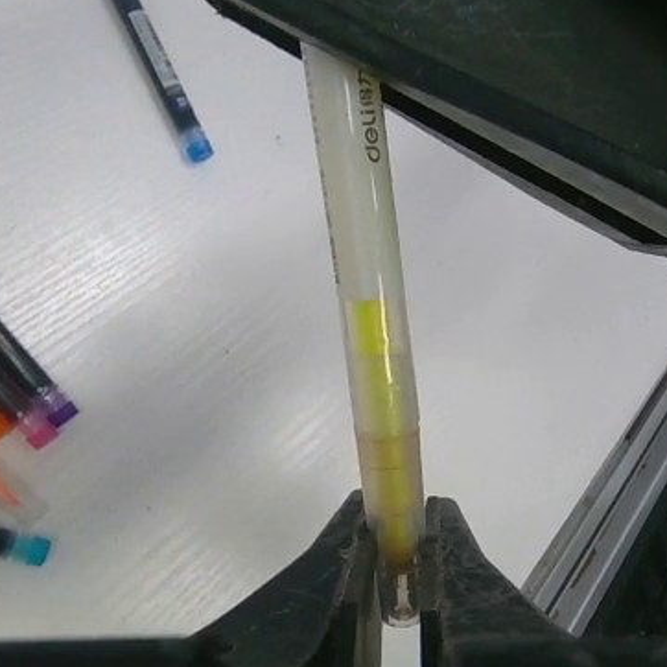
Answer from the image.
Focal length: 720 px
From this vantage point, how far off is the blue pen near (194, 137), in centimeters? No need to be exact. 28 centimeters.
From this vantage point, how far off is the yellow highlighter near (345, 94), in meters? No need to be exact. Close to 0.09 meters.
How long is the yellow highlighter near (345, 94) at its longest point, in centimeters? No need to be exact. Somewhere around 9 centimeters.
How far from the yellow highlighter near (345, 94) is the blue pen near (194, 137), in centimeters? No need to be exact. Approximately 22 centimeters.
